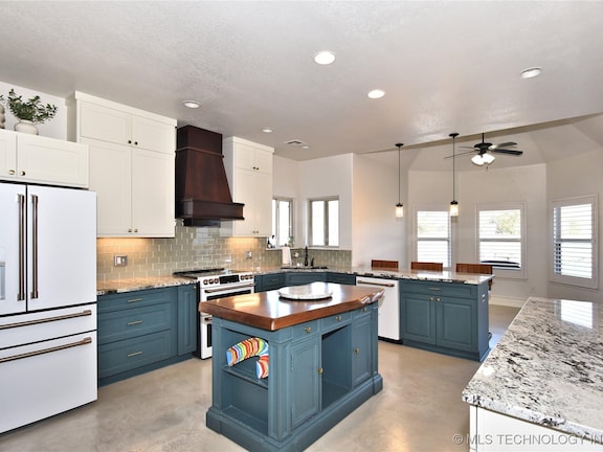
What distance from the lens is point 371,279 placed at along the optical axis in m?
4.70

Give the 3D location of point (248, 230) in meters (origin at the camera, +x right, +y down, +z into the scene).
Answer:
(-0.75, 0.07, 5.05)

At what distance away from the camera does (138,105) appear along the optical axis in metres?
3.59

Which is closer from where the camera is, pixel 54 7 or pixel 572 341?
pixel 572 341

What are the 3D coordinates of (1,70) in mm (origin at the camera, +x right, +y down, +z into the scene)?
(-2375, -1232, 2871)

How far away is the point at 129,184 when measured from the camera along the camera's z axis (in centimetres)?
369

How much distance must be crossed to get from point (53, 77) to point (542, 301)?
14.0 ft

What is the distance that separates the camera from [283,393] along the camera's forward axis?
2234 millimetres

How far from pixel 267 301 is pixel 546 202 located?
6.14 metres

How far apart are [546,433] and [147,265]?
409 cm

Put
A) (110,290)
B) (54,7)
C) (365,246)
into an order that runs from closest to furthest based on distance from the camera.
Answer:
(54,7) → (110,290) → (365,246)

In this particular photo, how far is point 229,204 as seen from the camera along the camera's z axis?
4495 millimetres

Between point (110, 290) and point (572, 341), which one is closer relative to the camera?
point (572, 341)

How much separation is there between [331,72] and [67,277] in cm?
264

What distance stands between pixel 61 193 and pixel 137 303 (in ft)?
4.20

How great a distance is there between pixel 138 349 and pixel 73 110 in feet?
7.76

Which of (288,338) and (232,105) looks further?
(232,105)

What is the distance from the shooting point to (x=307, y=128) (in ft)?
14.1

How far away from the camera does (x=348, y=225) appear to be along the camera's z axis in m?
5.56

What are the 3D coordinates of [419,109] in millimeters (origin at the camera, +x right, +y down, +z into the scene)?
(1228, -1215, 3649)

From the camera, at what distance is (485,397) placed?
1.07 meters

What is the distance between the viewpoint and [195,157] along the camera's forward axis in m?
4.34

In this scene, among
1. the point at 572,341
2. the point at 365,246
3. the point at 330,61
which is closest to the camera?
the point at 572,341
